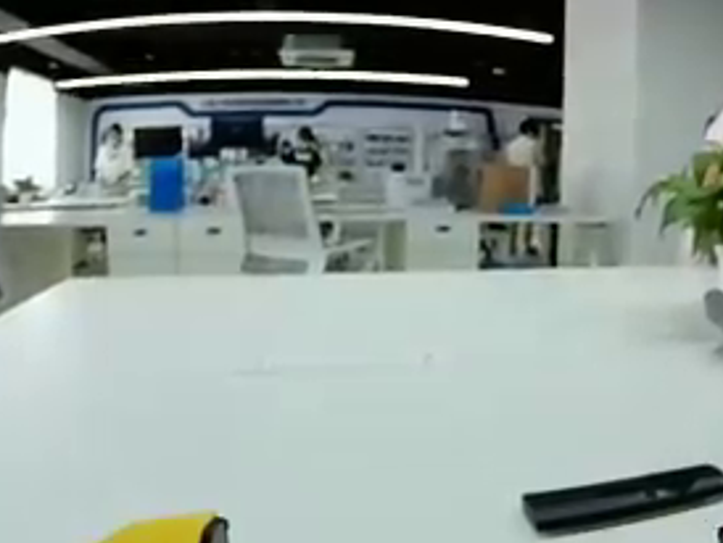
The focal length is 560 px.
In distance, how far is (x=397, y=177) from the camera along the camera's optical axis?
3476 millimetres

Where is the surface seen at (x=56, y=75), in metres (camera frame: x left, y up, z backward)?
(3.183, 1.875, -4.802)

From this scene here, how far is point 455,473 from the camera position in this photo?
398 millimetres

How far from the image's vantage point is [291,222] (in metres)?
2.145

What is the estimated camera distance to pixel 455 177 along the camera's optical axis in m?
3.305

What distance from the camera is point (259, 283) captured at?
3.561 ft

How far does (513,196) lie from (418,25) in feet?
6.561

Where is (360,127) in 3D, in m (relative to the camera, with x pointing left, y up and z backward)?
(0.034, 1.238, -4.750)

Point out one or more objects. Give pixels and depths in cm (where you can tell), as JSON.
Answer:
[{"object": "large white table", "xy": [344, 441], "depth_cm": 45.4}, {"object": "white square column", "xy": [658, 101], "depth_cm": 262.1}, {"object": "desk", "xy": [51, 217]}]

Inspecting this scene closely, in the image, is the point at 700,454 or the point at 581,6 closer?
the point at 700,454

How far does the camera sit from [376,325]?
0.803 metres

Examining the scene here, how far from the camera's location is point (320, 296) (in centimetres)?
98.3

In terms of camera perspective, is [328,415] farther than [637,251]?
No

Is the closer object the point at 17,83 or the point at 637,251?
the point at 637,251

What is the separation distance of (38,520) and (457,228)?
2.589 meters

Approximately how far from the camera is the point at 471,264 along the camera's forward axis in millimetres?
2794

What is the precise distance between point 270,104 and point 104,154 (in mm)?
1693

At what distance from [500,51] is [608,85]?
5.987 ft
